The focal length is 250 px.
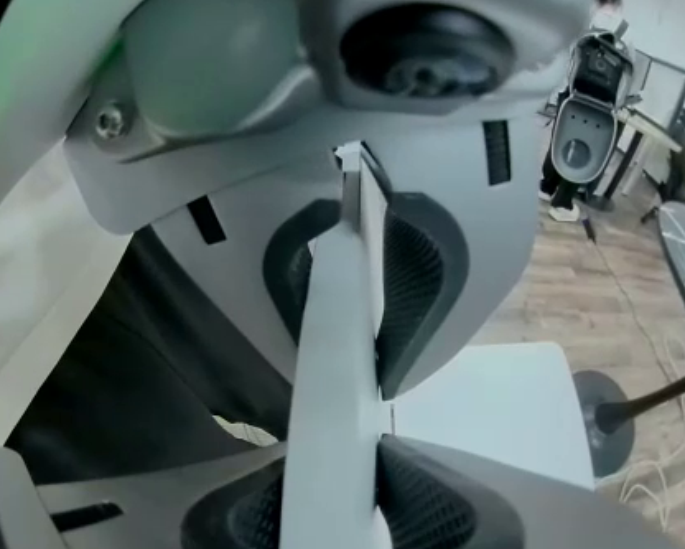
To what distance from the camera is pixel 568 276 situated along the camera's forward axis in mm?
1032

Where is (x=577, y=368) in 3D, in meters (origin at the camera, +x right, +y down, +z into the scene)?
(0.966, 0.346, 0.731)

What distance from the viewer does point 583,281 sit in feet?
3.28

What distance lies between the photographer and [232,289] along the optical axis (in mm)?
98

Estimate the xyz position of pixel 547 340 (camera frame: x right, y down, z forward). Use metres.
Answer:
(0.866, 0.247, 0.836)

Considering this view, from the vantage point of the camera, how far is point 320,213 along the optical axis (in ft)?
0.33

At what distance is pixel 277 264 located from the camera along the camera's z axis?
0.10 m

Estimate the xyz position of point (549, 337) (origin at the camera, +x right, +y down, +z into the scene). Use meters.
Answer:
(0.879, 0.235, 0.842)

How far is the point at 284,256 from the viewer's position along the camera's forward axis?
10.0cm

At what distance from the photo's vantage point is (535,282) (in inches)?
40.38

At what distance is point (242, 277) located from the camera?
0.10 m

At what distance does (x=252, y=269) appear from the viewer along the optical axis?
9.9 cm
